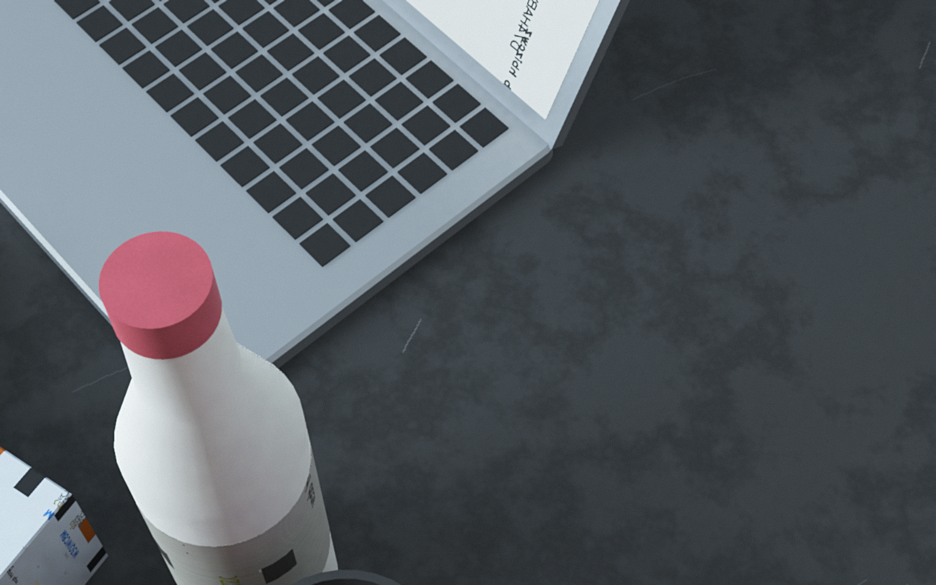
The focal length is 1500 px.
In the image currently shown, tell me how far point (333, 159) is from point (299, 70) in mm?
55

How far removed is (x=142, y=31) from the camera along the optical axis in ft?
2.363

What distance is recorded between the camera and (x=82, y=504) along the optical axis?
0.611 m

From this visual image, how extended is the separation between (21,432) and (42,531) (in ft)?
0.323

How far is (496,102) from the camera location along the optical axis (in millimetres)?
699

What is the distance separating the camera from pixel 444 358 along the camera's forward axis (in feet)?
2.113

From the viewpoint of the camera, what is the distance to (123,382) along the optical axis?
2.096 ft

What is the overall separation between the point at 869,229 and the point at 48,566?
381 mm

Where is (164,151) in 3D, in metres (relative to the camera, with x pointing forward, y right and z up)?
(0.685, -0.139, 0.064)

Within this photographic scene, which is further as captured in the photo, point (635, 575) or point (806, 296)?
point (806, 296)

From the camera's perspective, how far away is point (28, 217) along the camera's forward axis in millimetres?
667

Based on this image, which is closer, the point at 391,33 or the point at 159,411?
the point at 159,411

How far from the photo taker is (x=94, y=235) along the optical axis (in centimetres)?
66.2

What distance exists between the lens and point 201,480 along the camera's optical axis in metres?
0.449

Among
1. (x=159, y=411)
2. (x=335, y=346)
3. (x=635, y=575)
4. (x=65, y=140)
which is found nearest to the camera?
(x=159, y=411)

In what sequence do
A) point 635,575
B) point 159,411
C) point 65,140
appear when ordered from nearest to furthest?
point 159,411, point 635,575, point 65,140

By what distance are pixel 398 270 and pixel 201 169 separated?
0.341 feet

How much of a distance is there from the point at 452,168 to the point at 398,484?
15.1 cm

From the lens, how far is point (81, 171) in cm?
68.0

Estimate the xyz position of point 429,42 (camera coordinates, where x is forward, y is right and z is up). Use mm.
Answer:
(718, -18, 120)

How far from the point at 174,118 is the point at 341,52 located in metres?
0.085

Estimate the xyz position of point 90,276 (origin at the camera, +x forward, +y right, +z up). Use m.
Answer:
(0.652, -0.164, 0.007)
